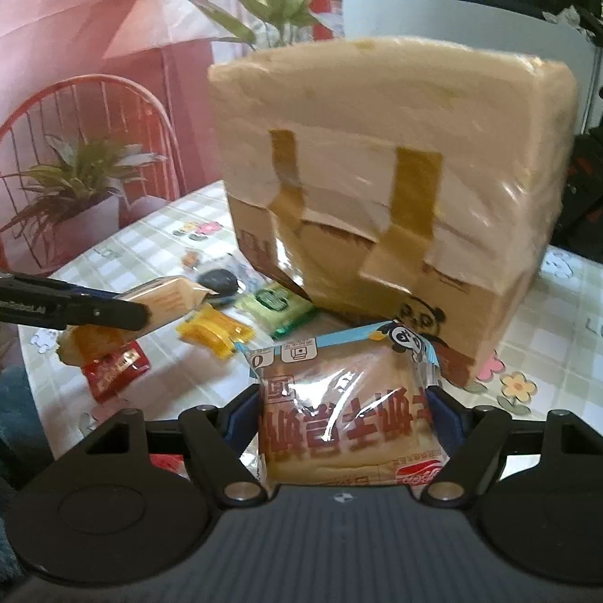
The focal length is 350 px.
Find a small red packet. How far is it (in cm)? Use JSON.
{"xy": [110, 373], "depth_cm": 25.7}
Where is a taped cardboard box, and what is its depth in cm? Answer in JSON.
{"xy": [393, 176], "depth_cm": 18.3}
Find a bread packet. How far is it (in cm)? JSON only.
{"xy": [347, 415], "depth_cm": 11.9}
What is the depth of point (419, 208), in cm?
18.3
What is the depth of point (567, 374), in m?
0.241
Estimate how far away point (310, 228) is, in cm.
26.2
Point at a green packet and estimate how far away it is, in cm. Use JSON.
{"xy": [280, 311], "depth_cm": 29.8}
